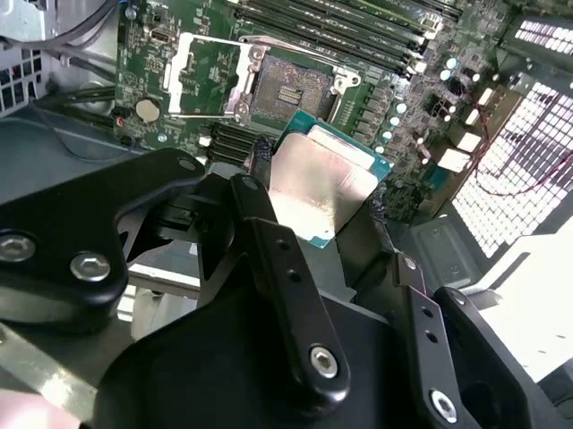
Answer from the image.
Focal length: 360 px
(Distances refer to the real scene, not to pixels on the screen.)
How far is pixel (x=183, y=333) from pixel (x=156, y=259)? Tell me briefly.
The straight-line distance between pixel (x=183, y=333) and pixel (x=156, y=259) is 17.0 cm.
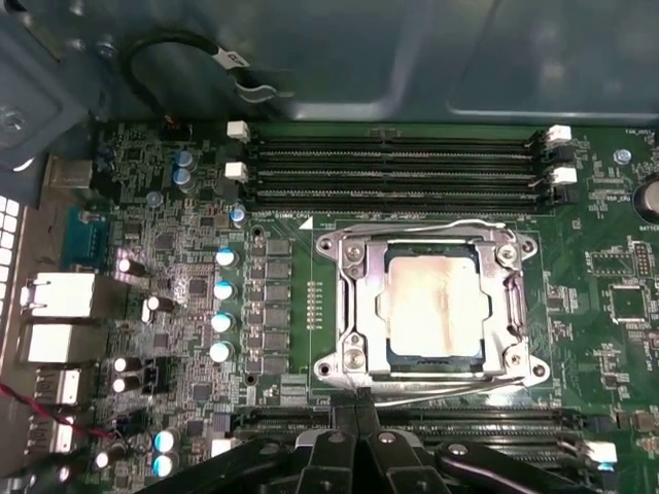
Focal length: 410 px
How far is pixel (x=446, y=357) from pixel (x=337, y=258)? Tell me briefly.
The straight-line distance between pixel (x=446, y=357) and pixel (x=337, y=258) is 6.4 cm.
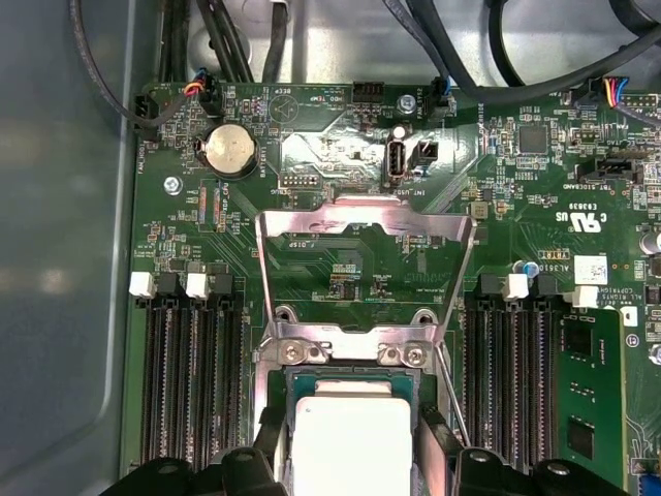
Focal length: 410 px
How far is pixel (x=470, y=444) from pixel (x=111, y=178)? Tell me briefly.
The straight-line distance between pixel (x=470, y=444) and pixel (x=111, y=178) is 16.9 cm.
